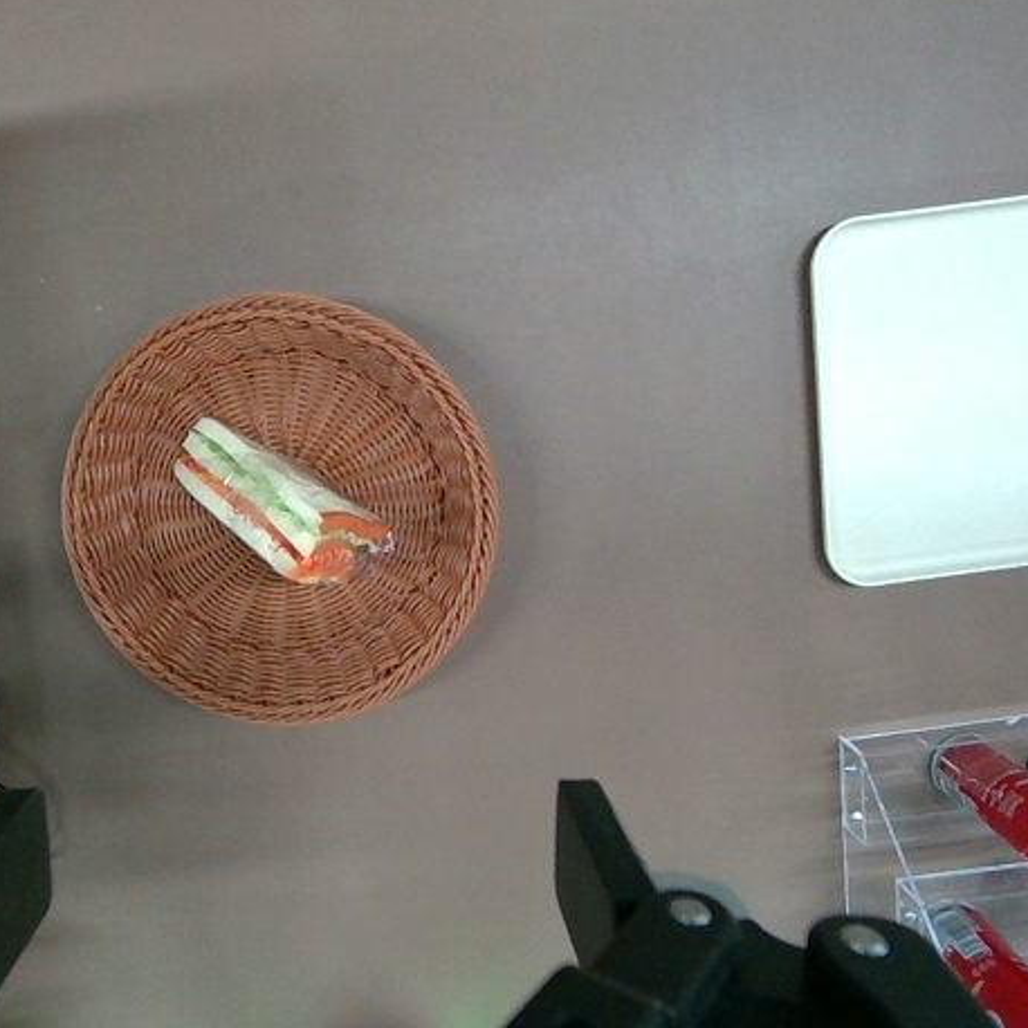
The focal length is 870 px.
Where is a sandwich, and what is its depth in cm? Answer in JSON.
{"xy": [281, 501], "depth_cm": 52.8}
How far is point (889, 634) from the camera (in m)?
0.659
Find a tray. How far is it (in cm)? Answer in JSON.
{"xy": [979, 400], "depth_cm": 62.8}
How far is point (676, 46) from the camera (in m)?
0.589
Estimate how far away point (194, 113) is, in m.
0.594
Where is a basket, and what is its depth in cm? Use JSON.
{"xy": [149, 602], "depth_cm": 61.9}
